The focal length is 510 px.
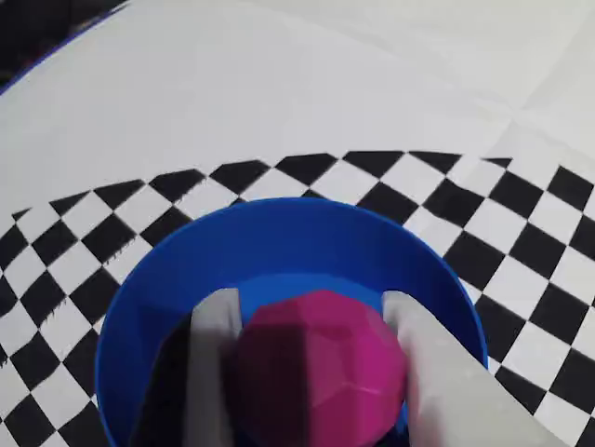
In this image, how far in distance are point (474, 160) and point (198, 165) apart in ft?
0.40

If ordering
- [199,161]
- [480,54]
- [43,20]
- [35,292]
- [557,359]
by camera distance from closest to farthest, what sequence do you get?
[557,359] → [35,292] → [199,161] → [480,54] → [43,20]

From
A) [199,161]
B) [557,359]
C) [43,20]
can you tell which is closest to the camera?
[557,359]

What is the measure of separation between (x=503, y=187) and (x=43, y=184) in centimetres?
21.8

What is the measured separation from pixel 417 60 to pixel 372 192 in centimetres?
9.9

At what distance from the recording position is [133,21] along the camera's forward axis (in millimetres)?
316

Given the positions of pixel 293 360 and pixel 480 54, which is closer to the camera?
pixel 293 360

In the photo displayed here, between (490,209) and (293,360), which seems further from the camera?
(490,209)

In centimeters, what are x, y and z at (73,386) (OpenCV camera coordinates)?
(-9.5, 6.0, 15.3)

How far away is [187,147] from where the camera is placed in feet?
0.74

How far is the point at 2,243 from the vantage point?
195 millimetres

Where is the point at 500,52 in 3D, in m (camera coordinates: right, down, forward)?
(0.097, -0.098, 0.269)

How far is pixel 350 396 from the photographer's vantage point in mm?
78

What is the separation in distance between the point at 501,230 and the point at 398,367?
118mm

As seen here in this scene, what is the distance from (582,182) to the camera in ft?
0.67

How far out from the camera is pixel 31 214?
0.20m

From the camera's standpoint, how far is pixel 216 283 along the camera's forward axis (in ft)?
0.56

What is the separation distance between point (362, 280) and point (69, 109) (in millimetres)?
202

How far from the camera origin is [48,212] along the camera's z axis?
20.5 centimetres

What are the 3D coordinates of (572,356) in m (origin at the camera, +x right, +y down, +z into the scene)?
(0.084, 0.048, 0.156)

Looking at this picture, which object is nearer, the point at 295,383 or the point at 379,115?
the point at 295,383

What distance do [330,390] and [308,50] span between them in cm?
22.9

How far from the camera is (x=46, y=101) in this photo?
264mm
